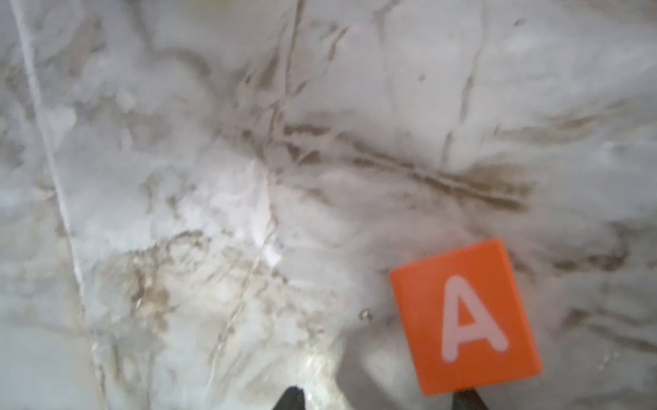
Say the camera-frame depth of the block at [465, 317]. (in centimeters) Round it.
8 cm, roughly.
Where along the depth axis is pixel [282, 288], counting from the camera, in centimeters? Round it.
I'd say 12 cm.
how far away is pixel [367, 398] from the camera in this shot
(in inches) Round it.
It's roughly 4 in from the lens.
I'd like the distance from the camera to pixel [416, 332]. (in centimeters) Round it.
Depth: 9 cm.
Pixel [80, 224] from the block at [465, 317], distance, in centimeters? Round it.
They're about 16 cm apart.
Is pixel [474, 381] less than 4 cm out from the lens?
nope
